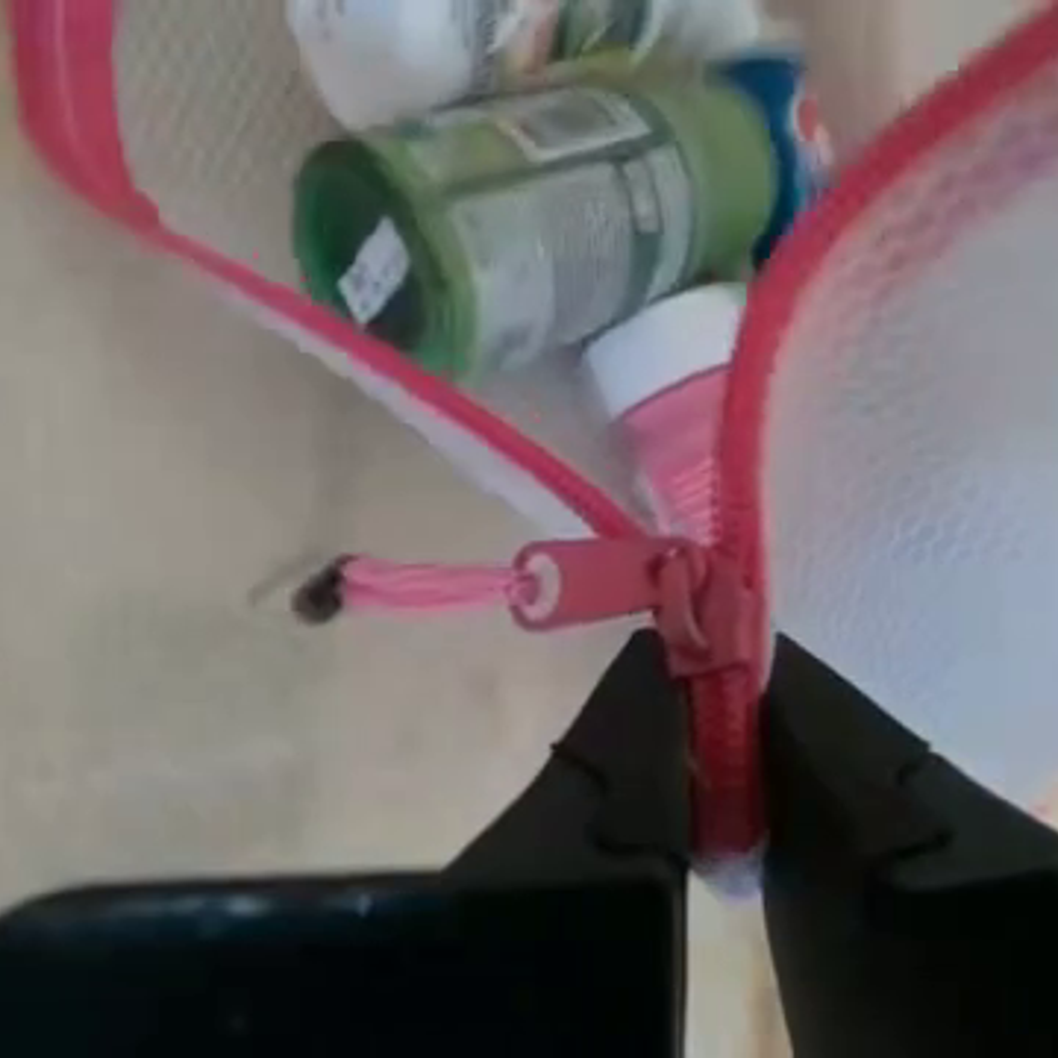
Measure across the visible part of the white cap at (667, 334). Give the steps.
Physical span ≈ 1.5 cm
Opposite edges: (655, 308), (688, 376)
Apparent span = √((688 - 655)² + (376 - 308)²) = 76 px
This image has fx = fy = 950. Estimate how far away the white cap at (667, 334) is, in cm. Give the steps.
Depth = focal length × physical span / apparent span = 950 × 1.5 / 76 = 18.8 cm
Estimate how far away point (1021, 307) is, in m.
0.139
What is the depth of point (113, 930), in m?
0.034
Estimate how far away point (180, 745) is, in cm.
18.8
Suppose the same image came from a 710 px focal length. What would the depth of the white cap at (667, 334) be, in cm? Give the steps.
Depth = focal length × physical span / apparent span = 710 × 1.5 / 76 = 14.0 cm
